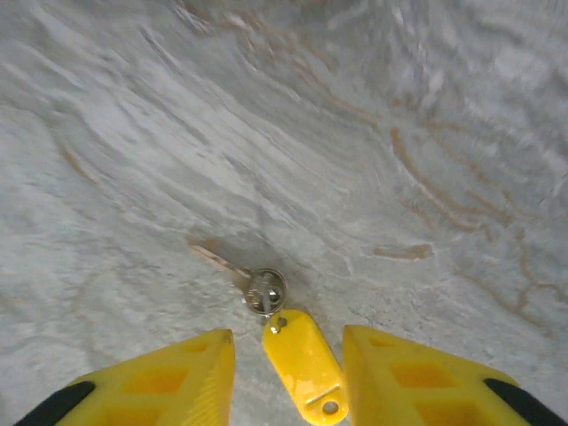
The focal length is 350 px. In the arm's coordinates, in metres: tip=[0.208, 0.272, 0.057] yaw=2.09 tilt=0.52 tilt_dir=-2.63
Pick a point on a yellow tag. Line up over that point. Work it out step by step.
Yellow tag: pixel (306, 366)
Where the gripper would land: (287, 313)
Gap right in the image ~ 0.007 m
Gap up in the image ~ -0.020 m
Image right, in the arm's axes = (cos(yaw), sin(yaw)) = (cos(2.09), sin(2.09)) = (-0.496, 0.868)
Image up, in the arm's axes = (-sin(yaw), cos(yaw)) = (-0.868, -0.496)
Move = gap right * image right + gap up * image up = 0.007 * (-0.496, 0.868) + (-0.020) * (-0.868, -0.496) = (0.014, 0.016) m
New position = tip + move = (0.208, 0.272) + (0.014, 0.016) = (0.222, 0.288) m
Distance to move = sqrt(0.014**2 + 0.016**2) = 0.021 m
Lined up already (within 0.02 m)? 0.021 >= 0.02, so no
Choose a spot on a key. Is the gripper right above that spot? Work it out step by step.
Key: pixel (264, 290)
Where the gripper would land: (287, 313)
Gap right in the image ~ -0.009 m
Gap up in the image ~ 0.009 m
Image right, in the arm's axes = (cos(yaw), sin(yaw)) = (cos(2.09), sin(2.09)) = (-0.496, 0.868)
Image up, in the arm's axes = (-sin(yaw), cos(yaw)) = (-0.868, -0.496)
Move = gap right * image right + gap up * image up = -0.009 * (-0.496, 0.868) + 0.009 * (-0.868, -0.496) = (-0.003, -0.012) m
New position = tip + move = (0.208, 0.272) + (-0.003, -0.012) = (0.205, 0.260) m
Distance to move = sqrt((-0.003)**2 + (-0.012)**2) = 0.012 m
Lined up (within 0.02 m)? 0.012 < 0.02, so yes
